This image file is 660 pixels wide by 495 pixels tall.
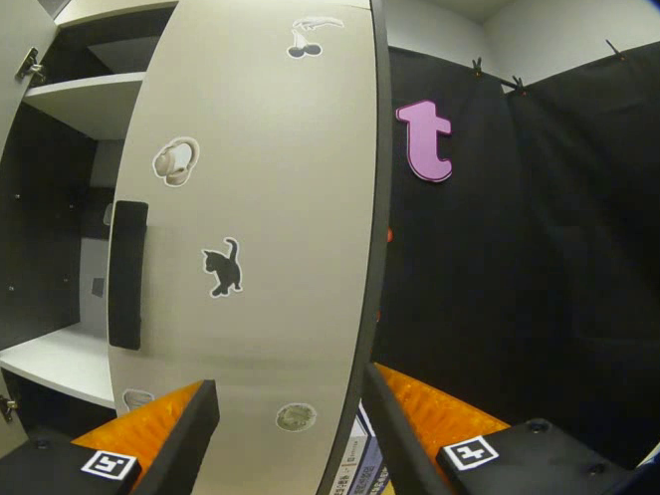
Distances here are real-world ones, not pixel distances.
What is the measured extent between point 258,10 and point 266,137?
0.746 feet

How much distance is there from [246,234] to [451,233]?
2.771 ft

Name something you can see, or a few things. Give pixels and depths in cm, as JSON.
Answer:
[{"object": "sticker-dotted cabinet", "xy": [258, 253], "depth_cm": 29.4}]

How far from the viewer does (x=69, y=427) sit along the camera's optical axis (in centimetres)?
36.4

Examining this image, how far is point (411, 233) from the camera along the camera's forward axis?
3.145ft

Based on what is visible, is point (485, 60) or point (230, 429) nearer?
point (230, 429)

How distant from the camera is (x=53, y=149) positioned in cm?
38.9

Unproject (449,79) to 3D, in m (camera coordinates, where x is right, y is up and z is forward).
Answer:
(0.513, 0.750, 1.053)

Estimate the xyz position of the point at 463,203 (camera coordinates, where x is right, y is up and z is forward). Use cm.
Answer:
(45.7, 16.3, 100.5)

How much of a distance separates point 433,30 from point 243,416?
74.24 inches

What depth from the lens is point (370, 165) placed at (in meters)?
0.31

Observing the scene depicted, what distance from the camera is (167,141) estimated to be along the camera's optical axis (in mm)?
278

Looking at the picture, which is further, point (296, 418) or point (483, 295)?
point (483, 295)

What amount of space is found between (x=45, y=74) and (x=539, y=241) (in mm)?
1381

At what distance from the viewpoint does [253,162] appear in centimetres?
29.4

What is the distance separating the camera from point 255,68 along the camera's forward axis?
295 millimetres

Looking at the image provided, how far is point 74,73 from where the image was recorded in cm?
36.1

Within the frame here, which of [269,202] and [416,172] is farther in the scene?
[416,172]
